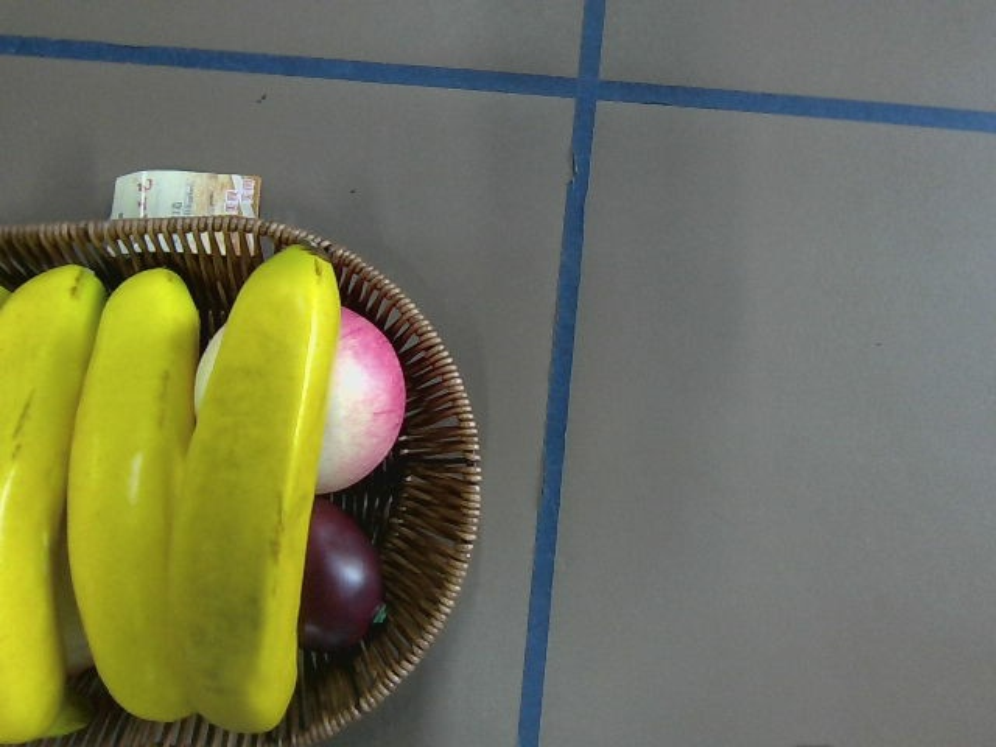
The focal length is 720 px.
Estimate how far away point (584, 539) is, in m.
0.345
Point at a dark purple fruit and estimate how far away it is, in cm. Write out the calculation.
Pixel: (335, 575)
Edges: (336, 651), (351, 518)
Apparent size = sqrt((351 - 336)^2 + (651 - 518)^2) = 134 px
Actual size ≈ 5.5 cm
Distance from the camera = focal length * actual size / apparent size = 720 * 5.5 / 134 = 29.6 cm
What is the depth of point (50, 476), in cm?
25.0
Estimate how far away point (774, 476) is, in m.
0.345
